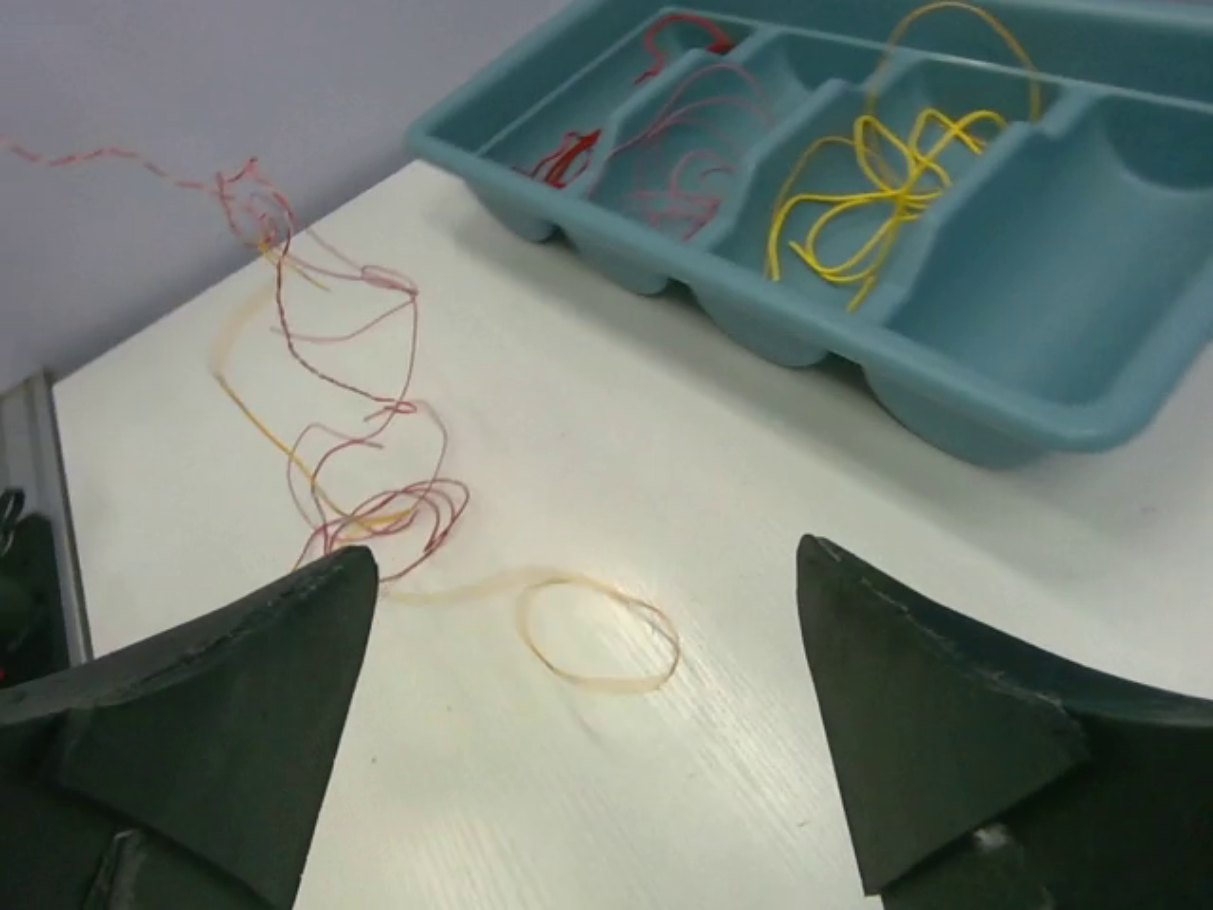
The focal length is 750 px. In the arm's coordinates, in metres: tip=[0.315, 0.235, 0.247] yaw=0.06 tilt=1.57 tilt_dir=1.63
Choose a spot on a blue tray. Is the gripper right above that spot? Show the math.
Blue tray: pixel (1037, 313)
Going straight down, the gripper lands at: (723, 834)
Gap right in the image ≈ 0.203 m
Gap up in the image ≈ 0.243 m
Image right, in the arm's axes = (cos(yaw), sin(yaw)) = (cos(0.06), sin(0.06)) = (0.998, 0.060)
Image up, in the arm's axes = (-sin(yaw), cos(yaw)) = (-0.060, 0.998)
Move = gap right × image right + gap up × image up = 0.203 × (0.998, 0.060) + 0.243 × (-0.060, 0.998) = (0.188, 0.255) m
Target = tip + move = (0.315, 0.235) + (0.188, 0.255) = (0.503, 0.490) m
Distance to move = √(0.188² + 0.255²) = 0.317 m
Lined up (within 0.02 m)? 0.317 ≥ 0.02, so no
